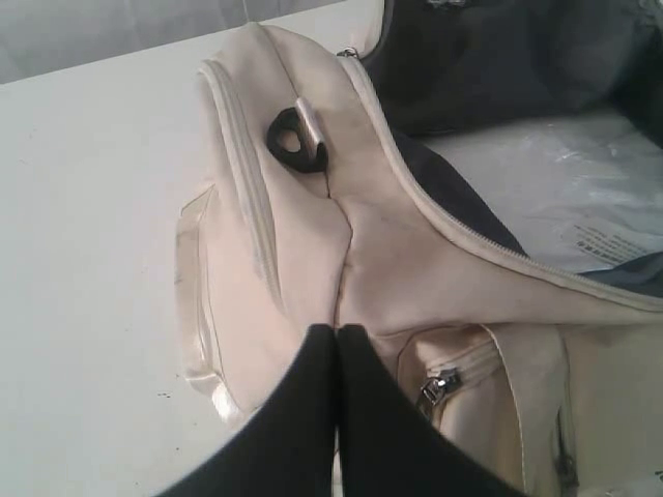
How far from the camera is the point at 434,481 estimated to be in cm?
6.1

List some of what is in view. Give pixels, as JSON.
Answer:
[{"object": "black D-ring", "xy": [298, 140]}]

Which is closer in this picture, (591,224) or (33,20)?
(591,224)

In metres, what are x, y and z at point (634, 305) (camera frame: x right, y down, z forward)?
(0.139, 0.037, 0.236)

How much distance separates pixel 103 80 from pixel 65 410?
0.390 m

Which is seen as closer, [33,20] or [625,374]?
[625,374]

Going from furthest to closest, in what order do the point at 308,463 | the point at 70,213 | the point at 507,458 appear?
1. the point at 70,213
2. the point at 507,458
3. the point at 308,463

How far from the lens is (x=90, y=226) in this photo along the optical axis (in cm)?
47.3

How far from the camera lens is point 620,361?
0.863 ft

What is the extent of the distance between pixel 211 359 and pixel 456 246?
0.646ft

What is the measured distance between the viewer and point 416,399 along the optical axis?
0.237 metres

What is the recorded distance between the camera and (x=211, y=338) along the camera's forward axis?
0.359 metres

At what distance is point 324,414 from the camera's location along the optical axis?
80 mm

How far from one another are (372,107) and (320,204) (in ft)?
0.258

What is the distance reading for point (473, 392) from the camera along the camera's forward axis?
0.741 feet

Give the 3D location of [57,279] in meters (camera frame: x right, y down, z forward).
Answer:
(-0.233, 0.045, 0.441)

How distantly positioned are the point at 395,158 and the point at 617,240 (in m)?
0.195

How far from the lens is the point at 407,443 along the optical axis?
0.071 m
